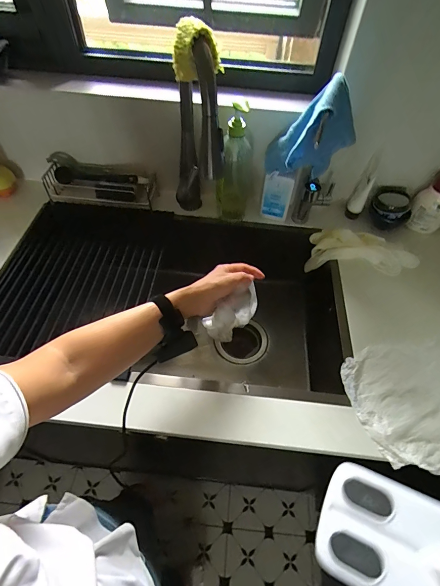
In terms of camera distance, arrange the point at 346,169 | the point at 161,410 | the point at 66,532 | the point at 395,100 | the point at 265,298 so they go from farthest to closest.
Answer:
the point at 265,298
the point at 346,169
the point at 395,100
the point at 161,410
the point at 66,532

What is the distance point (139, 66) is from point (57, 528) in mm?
967

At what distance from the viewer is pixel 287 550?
1.190 meters

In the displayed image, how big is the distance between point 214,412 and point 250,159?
0.582 meters

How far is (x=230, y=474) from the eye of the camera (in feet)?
4.203

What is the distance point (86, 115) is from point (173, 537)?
1.468 meters

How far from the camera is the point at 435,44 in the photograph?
2.003 ft

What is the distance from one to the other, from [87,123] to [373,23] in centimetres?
69.6

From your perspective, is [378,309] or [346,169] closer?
[378,309]

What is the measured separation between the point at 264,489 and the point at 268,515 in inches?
3.46

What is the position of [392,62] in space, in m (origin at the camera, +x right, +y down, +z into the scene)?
(0.342, -0.457, 0.630)

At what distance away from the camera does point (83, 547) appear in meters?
0.310

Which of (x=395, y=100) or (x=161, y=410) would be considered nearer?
(x=161, y=410)

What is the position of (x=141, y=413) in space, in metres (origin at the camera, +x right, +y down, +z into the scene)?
(-0.130, 0.200, 0.528)

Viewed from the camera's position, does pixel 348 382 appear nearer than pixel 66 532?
No

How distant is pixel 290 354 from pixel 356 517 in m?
0.646

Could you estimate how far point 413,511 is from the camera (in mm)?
342

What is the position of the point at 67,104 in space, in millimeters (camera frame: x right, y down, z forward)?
(-367, -453, 763)

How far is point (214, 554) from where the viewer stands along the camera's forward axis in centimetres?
117.2

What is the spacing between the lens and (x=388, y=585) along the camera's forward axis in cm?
31.1

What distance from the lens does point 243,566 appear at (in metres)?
1.160

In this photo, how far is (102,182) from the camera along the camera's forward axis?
804mm

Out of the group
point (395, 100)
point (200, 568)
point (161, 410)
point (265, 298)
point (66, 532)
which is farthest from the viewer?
point (200, 568)
